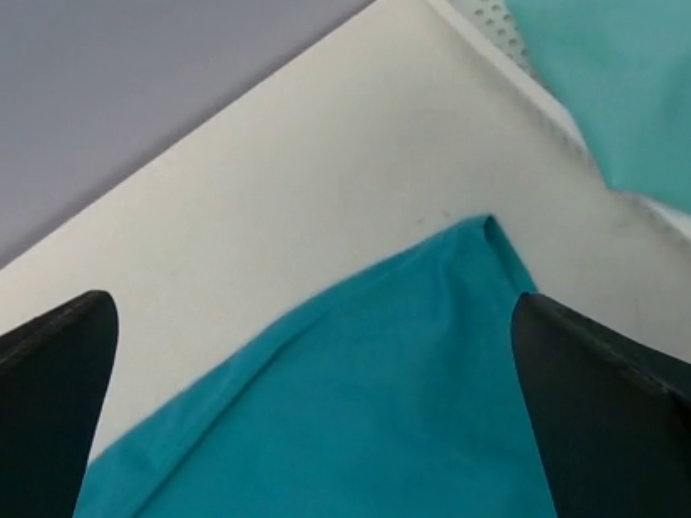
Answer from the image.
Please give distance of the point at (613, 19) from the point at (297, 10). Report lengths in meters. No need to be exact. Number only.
0.21
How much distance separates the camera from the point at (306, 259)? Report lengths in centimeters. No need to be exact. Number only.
45
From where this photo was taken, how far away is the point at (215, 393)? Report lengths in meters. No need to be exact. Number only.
0.44
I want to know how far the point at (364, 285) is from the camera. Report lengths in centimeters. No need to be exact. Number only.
43
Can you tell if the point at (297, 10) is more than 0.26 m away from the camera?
Yes.
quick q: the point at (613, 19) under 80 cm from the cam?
Yes.
